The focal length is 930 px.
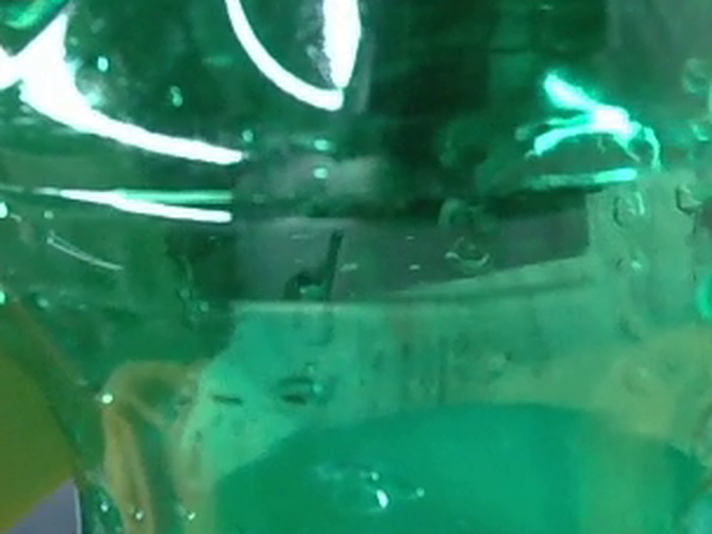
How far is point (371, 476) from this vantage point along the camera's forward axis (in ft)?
0.185

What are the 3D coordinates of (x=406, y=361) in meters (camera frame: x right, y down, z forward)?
(0.003, 0.005, 0.052)

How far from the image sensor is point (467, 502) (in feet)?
0.181

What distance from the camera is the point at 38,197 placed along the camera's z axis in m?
0.053

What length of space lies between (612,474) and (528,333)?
0.040ft

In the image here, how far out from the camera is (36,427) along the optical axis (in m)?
0.065

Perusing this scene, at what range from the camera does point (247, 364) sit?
56 mm

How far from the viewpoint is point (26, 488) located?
6.6 cm

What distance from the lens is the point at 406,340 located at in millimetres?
52

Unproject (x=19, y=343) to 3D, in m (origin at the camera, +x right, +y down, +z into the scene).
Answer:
(-0.020, 0.005, 0.058)

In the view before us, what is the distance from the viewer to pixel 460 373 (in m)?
0.052

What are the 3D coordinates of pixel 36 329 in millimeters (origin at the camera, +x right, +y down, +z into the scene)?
(-19, 4, 56)

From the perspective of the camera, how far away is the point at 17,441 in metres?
0.063
